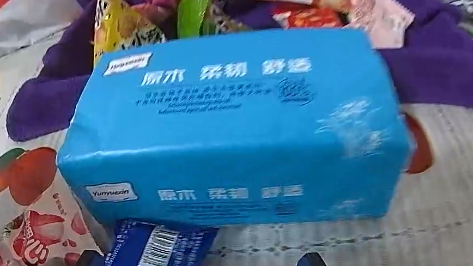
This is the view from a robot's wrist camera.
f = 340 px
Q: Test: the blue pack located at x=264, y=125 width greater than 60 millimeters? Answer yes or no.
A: yes
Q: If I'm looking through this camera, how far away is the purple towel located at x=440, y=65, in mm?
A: 165
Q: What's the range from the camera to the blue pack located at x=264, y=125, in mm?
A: 126
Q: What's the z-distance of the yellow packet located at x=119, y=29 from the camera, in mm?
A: 226
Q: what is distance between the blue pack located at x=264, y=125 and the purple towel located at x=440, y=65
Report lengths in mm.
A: 141
